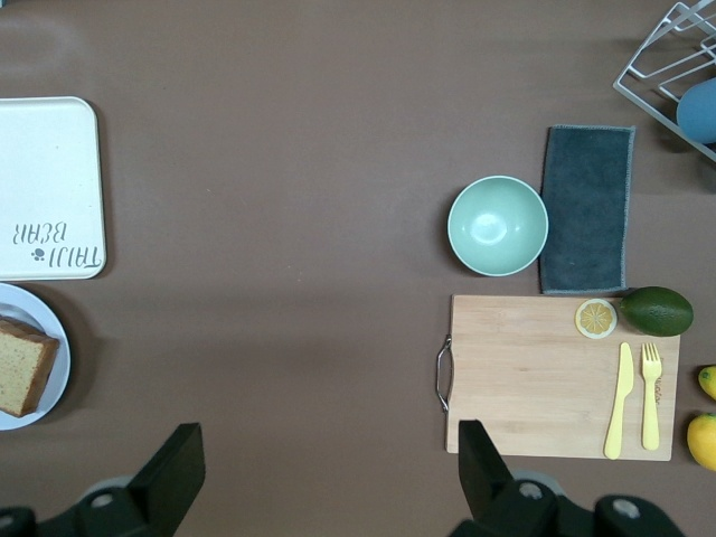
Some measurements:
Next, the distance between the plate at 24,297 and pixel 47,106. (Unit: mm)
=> 280 mm
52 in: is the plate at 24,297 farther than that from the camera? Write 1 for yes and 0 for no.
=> 0
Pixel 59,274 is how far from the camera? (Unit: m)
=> 0.646 m
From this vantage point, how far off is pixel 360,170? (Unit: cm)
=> 62.4 cm
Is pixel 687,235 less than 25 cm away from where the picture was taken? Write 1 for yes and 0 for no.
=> 0
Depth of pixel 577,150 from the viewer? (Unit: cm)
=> 60.9 cm
